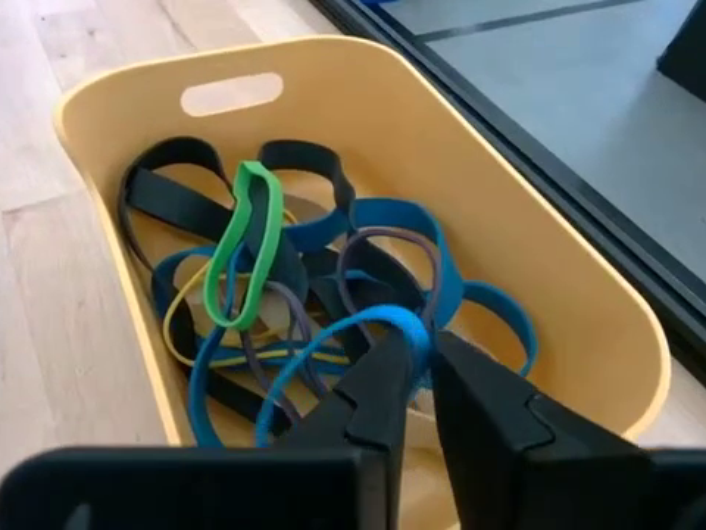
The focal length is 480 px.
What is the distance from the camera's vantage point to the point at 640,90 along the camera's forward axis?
202.8 cm

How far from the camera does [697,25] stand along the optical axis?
6.365ft

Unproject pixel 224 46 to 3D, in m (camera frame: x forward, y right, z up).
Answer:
(0.355, -0.094, 0.161)

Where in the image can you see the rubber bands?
[278,295]

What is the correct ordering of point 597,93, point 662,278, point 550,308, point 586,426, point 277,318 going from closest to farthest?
point 586,426, point 550,308, point 277,318, point 662,278, point 597,93

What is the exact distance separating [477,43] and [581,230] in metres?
2.19

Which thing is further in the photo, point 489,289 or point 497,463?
point 489,289

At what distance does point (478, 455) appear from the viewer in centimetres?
7.3

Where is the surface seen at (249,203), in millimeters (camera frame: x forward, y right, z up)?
(191, -41, 24)

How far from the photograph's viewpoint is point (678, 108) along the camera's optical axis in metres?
1.97

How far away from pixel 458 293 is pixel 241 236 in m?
0.09

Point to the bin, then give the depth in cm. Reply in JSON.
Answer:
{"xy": [543, 295], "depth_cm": 17.3}

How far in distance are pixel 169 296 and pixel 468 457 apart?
0.14 metres

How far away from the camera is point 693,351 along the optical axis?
0.21 m

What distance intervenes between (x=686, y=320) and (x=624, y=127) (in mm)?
1961

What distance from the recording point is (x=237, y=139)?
9.15 inches

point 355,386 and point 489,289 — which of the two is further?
point 489,289

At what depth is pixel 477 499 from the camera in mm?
74

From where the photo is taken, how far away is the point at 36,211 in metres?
0.24
